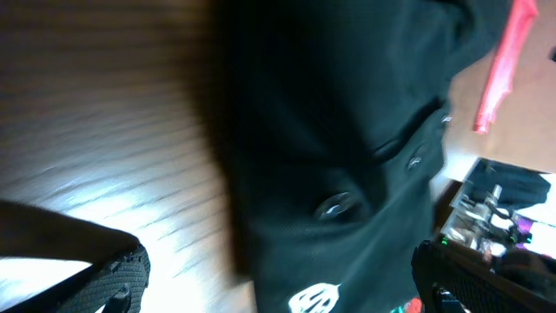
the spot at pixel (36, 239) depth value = 7.3cm
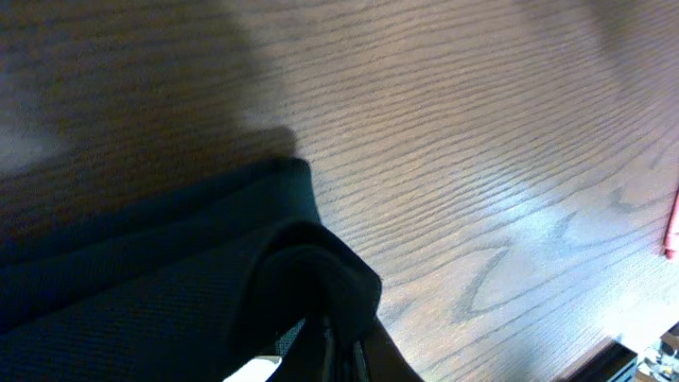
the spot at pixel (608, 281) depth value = 32.4cm
